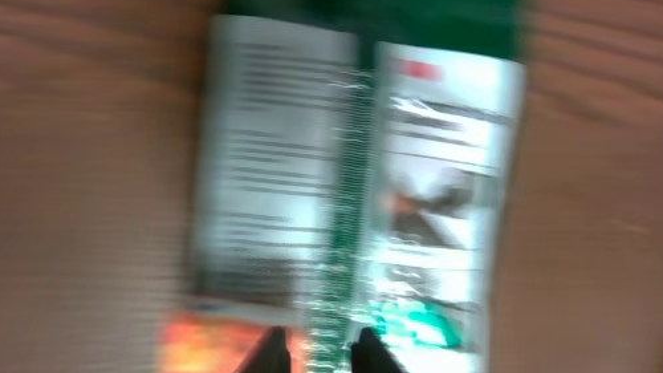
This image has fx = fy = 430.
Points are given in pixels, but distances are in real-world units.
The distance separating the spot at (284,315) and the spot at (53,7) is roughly 15.2 cm.
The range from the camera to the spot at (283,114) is 17.7 cm.
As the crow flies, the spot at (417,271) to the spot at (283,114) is 8.9 cm.
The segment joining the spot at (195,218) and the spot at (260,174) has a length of 3.5 cm.
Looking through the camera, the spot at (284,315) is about 16.2 cm away.
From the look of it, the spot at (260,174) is 17.6 cm from the camera.
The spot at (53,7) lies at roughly 16.9 cm from the camera.
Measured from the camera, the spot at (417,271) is 18.9 cm away.
